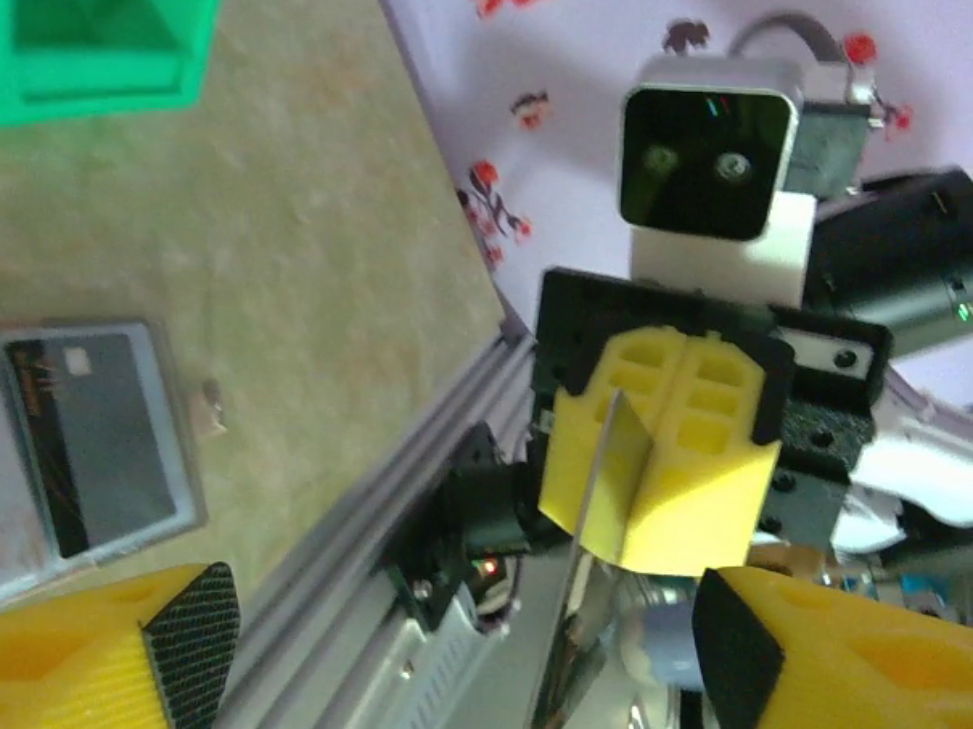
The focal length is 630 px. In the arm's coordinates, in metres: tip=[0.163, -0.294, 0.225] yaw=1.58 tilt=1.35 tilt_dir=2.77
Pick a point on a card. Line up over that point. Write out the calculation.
Card: at (594, 504)
Going straight down, the gripper lands: left of the picture
Offset right in the picture ≈ 0.038 m
Offset up in the picture ≈ 0.020 m
Picture right, in the arm's axes = (cos(yaw), sin(yaw)) = (cos(1.58), sin(1.58)) = (-0.009, 1.000)
Picture up, in the arm's axes = (-sin(yaw), cos(yaw)) = (-1.000, -0.009)
Move = offset right × picture right + offset up × picture up = 0.038 × (-0.009, 1.000) + 0.020 × (-1.000, -0.009) = (-0.020, 0.038) m
New position = tip + move = (0.163, -0.294) + (-0.020, 0.038) = (0.143, -0.256) m
Distance to move = √((-0.020)² + 0.038²) = 0.043 m
Lined up before the move (within 0.02 m)? 0.043 ≥ 0.02, so no
